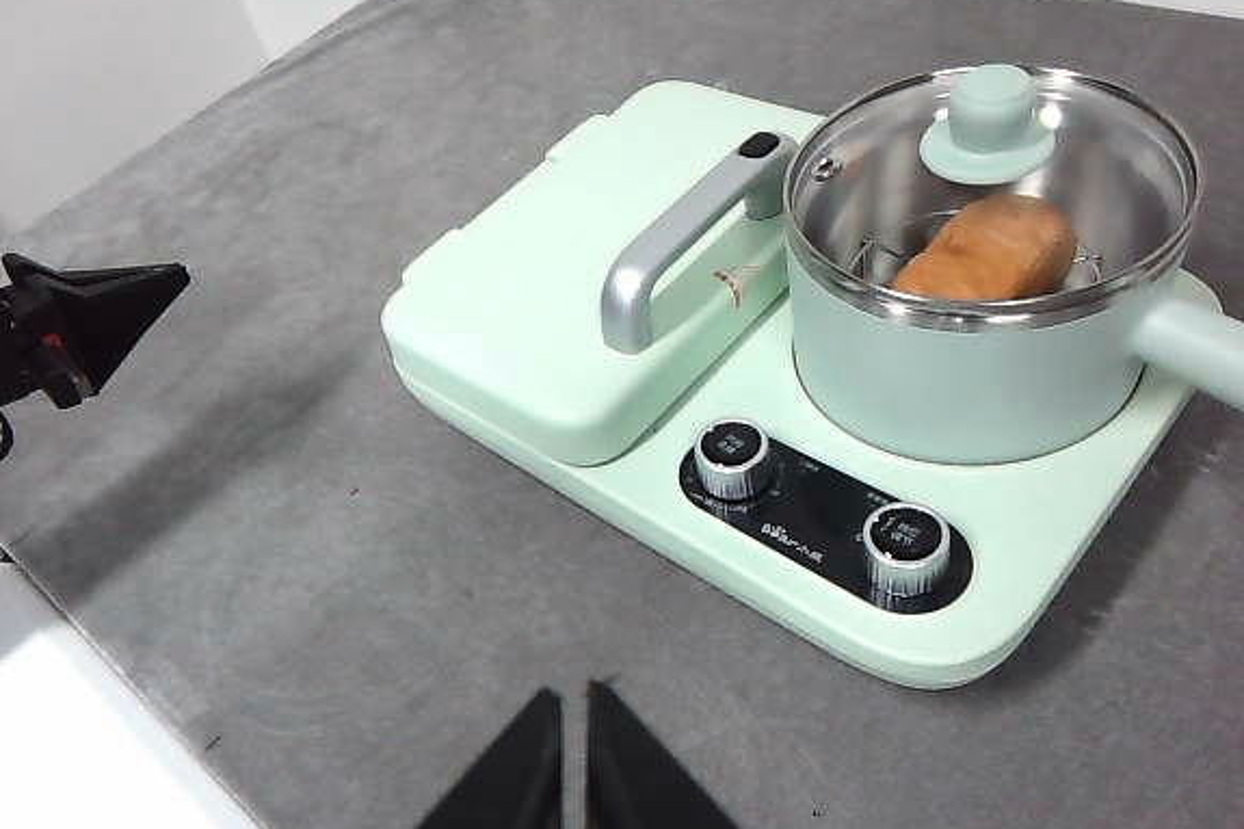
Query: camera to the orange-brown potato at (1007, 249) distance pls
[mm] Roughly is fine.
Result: 384 mm
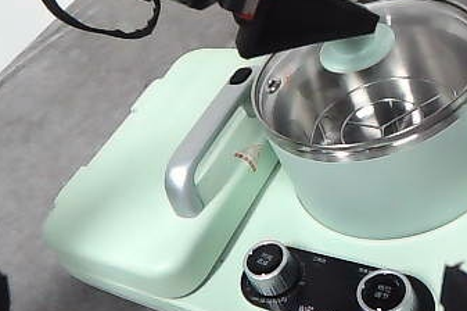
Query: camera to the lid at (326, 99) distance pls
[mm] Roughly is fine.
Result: 462 mm
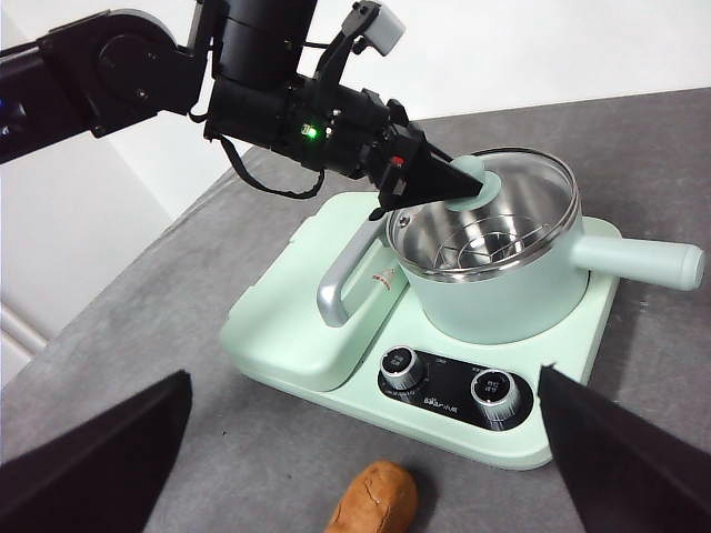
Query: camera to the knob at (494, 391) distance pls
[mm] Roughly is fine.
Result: 376 mm
